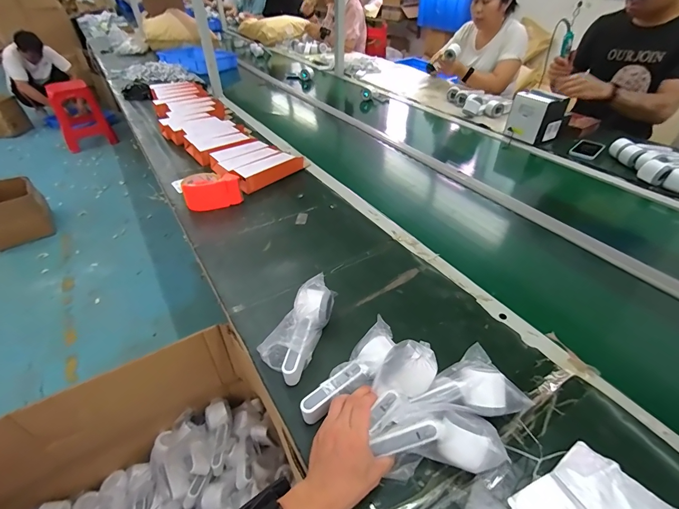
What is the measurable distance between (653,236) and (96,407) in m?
2.515

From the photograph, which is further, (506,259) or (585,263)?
(506,259)

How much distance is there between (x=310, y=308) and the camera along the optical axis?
574mm

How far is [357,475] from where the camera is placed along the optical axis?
38.3 cm

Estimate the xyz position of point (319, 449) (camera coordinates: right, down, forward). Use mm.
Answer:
(-24, 233, 415)

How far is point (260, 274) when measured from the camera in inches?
28.67

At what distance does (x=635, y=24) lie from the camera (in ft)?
4.005

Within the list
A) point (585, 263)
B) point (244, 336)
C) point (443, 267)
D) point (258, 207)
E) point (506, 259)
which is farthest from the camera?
point (506, 259)

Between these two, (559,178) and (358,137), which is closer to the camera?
(559,178)

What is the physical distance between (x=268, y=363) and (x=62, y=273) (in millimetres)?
1831

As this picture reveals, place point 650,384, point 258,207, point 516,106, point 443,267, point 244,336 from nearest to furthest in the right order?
1. point 244,336
2. point 443,267
3. point 258,207
4. point 516,106
5. point 650,384

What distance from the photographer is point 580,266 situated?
1.811 metres

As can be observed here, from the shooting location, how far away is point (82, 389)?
64.9 cm

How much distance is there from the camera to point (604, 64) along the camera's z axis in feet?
4.430

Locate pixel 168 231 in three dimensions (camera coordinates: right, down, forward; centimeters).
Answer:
(-103.5, -13.9, 209.2)

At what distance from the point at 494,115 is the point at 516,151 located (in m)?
0.274

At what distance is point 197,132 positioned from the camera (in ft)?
3.839

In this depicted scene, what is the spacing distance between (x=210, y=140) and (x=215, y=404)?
0.789 meters

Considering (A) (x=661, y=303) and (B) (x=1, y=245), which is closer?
(A) (x=661, y=303)

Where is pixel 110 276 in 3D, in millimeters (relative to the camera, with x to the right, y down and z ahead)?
(-1163, 111, 1759)

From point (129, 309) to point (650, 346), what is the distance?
2.367 metres

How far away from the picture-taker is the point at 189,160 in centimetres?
116.2

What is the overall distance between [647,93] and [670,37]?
173 millimetres
